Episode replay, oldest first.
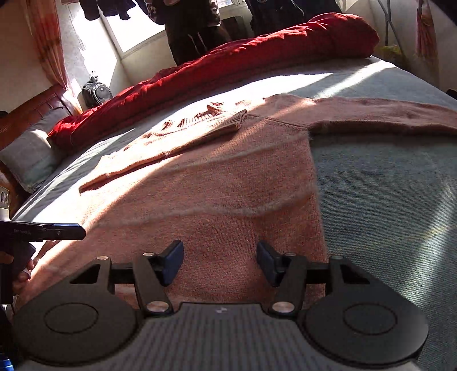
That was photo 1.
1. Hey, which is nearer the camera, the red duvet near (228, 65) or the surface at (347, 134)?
the surface at (347, 134)
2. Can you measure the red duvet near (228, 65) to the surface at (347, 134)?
approx. 0.585 m
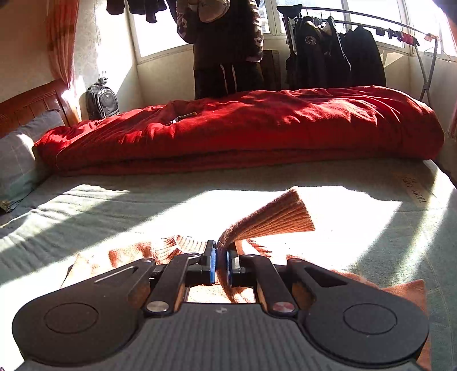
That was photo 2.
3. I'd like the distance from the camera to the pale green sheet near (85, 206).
approx. 0.543 m
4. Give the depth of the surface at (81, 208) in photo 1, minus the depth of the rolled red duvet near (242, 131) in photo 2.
-0.201 m
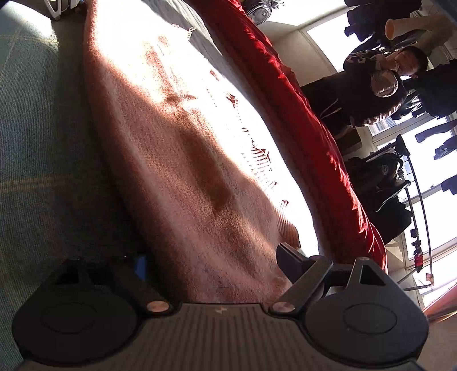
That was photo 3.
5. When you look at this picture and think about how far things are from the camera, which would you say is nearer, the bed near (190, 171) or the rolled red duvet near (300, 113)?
the bed
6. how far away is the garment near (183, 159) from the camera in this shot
approx. 0.172 m
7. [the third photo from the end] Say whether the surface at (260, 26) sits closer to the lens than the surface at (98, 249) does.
nope
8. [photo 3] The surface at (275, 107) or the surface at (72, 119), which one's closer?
the surface at (72, 119)
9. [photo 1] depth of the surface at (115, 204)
approx. 0.290 m
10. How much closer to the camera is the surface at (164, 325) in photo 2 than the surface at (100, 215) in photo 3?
0.068 m
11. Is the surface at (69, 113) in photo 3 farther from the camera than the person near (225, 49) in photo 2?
nope
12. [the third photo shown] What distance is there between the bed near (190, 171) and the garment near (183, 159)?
approx. 0.012 m
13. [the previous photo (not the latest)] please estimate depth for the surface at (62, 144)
approx. 0.838 m
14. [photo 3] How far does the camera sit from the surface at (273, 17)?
approx. 1.544 m
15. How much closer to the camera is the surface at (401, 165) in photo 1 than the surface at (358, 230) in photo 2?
0.146 m
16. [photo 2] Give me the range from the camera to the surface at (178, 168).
approx. 0.606 m
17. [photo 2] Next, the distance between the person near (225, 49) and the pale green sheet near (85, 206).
approx. 0.868 m
